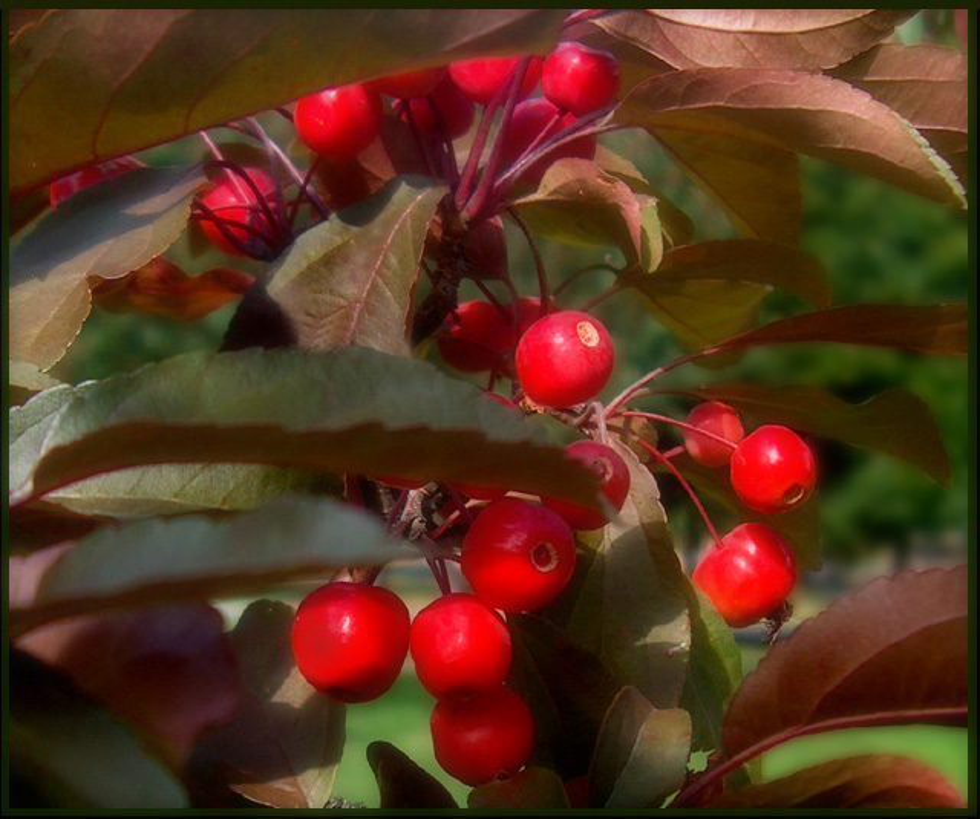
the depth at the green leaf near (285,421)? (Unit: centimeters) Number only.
14.9
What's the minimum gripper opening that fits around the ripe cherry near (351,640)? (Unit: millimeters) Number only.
15
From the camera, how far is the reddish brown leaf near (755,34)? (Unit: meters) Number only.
0.216
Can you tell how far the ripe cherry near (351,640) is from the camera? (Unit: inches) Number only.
7.1
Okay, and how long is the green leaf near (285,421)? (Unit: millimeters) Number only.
61
